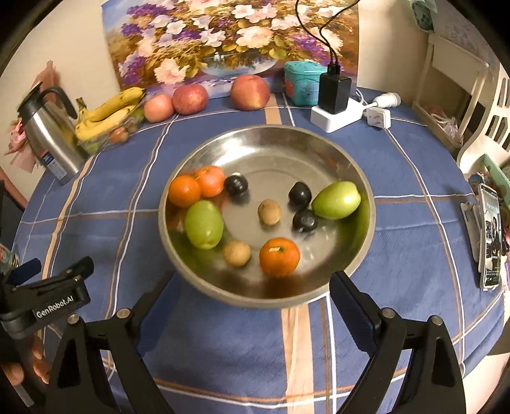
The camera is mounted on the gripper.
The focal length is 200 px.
Operator: What would you say the width of the bigger green fruit located at (x=202, y=220) is in centimeters?
Robot: It measures about 4.0 cm.
Operator: Tell me the distance between the camera and the metal bowl. [centimeters]
Robot: About 26.0 cm.
Operator: So how far is the bigger green fruit located at (x=202, y=220) from the teal box located at (x=302, y=75) in centimeters?
Robot: About 30.9 cm apart.
Operator: Is the bigger green fruit located at (x=202, y=220) nearer the camera than the teal box, or is it the reverse?
Robot: The bigger green fruit, by the look of it.
